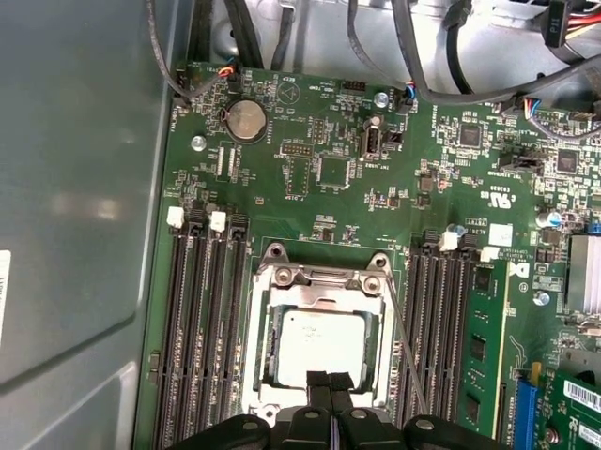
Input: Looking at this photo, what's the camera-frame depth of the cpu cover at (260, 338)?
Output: Roughly 0.193m.
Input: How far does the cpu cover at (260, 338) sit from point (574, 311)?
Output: The distance is about 0.175m.
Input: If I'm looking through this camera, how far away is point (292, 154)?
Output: 0.198m from the camera.
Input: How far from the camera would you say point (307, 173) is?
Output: It's roughly 0.198m from the lens.
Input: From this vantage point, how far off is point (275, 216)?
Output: Roughly 0.197m.
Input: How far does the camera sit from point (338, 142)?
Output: Looks like 0.200m.
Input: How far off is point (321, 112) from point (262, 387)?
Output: ~0.147m
